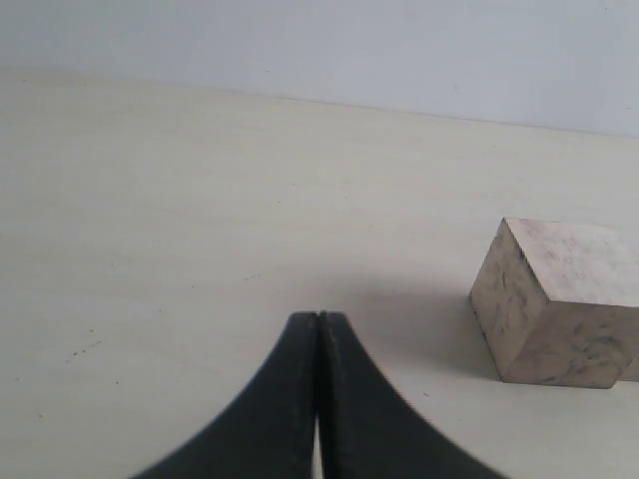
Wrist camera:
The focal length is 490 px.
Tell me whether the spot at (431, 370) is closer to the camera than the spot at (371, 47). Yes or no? yes
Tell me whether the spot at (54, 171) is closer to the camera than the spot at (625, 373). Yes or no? no
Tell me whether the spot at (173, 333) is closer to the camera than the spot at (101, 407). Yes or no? no
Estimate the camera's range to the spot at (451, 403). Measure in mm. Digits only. 300
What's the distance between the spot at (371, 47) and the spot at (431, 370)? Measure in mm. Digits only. 424
